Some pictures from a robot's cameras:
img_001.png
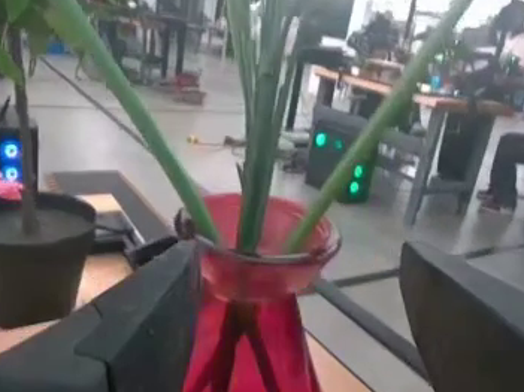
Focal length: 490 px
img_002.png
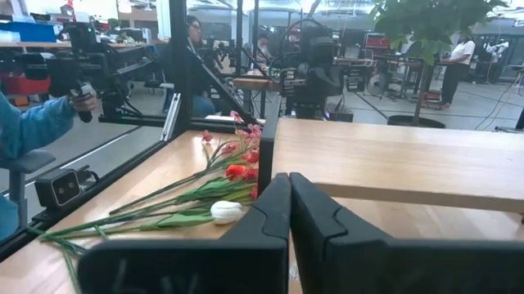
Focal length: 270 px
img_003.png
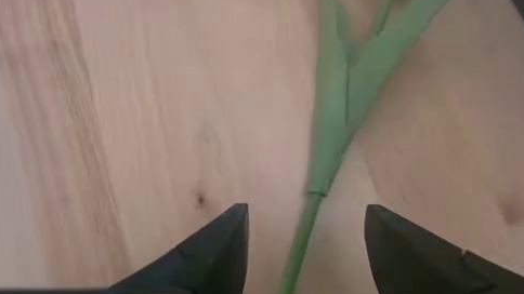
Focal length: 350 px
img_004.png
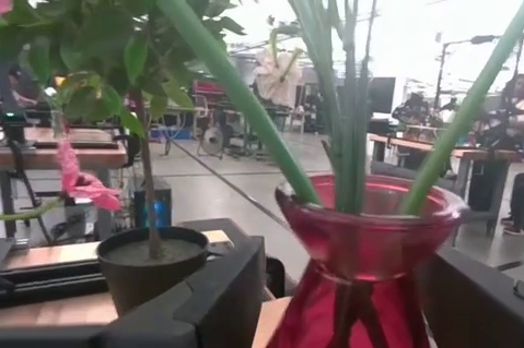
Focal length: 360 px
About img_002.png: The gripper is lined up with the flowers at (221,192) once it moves 76 mm left and 171 mm down.
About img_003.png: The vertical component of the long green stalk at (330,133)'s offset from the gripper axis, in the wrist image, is 19 mm up.
